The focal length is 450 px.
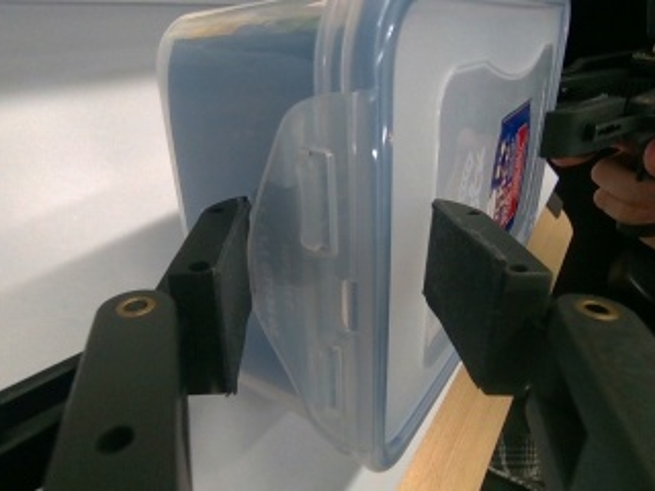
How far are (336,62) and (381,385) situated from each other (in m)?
0.081

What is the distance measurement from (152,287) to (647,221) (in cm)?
28.5

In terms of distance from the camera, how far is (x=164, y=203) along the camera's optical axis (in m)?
0.176

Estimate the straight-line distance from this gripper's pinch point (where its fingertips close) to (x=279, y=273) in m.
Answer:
0.020

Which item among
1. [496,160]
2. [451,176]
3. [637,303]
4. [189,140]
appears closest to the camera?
[189,140]

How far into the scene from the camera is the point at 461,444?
0.232 meters

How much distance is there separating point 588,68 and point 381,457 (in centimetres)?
24.5

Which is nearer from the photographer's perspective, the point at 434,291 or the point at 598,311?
the point at 598,311

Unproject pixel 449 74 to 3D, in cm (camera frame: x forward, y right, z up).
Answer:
(12.9, 3.5, 4.9)

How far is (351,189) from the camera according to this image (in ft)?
0.324

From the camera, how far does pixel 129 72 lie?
197 mm

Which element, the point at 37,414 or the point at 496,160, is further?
the point at 496,160

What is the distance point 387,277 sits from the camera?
106 mm

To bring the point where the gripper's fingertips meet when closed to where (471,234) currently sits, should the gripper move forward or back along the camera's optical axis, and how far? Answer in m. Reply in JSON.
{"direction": "back", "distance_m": 0.018}

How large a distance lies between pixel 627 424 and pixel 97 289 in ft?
0.473

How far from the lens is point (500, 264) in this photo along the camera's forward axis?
0.082 m

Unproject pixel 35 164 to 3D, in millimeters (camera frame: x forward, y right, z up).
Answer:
(151, -102, 28)

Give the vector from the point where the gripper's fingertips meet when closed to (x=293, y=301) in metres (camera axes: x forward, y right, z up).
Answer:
(0.007, -0.015, -0.013)

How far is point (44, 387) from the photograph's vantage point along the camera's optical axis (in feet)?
0.217

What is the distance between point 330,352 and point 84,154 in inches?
4.77

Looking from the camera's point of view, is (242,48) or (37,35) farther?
(37,35)

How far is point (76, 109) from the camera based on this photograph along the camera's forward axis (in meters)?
0.172

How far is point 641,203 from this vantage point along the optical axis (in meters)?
0.267

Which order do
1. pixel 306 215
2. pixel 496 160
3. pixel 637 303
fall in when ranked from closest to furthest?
pixel 306 215 < pixel 496 160 < pixel 637 303

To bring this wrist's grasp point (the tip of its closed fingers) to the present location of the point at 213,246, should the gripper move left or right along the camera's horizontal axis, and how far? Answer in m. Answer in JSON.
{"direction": "left", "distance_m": 0.028}

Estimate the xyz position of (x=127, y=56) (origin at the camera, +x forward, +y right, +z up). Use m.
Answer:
(0.201, -0.092, 0.088)

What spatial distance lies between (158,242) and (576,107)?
0.627ft
